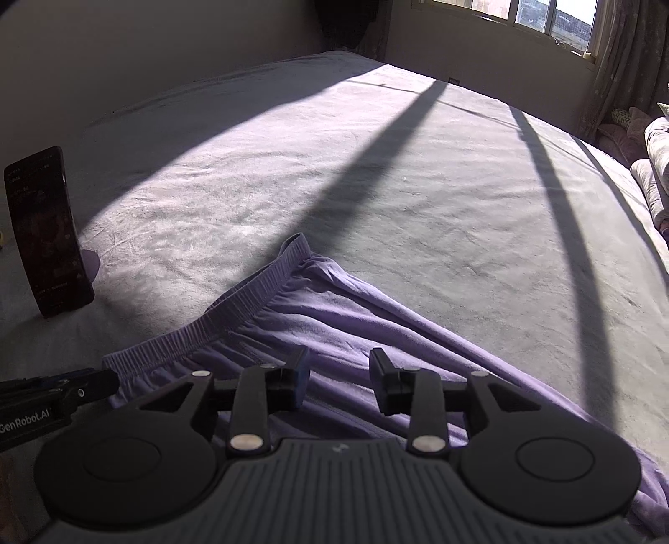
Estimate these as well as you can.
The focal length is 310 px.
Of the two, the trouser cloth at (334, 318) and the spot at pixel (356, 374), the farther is the trouser cloth at (334, 318).
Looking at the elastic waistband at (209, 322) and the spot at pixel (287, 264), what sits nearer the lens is the elastic waistband at (209, 322).
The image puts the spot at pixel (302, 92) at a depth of 75.5 cm.
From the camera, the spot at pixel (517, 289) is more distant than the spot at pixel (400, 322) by 4.5 cm.
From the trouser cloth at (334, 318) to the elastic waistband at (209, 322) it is 10.4 cm.
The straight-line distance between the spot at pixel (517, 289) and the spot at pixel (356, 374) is 21.5 cm.
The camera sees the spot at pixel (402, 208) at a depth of 38.7 cm.
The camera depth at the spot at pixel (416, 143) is 55.1 cm.
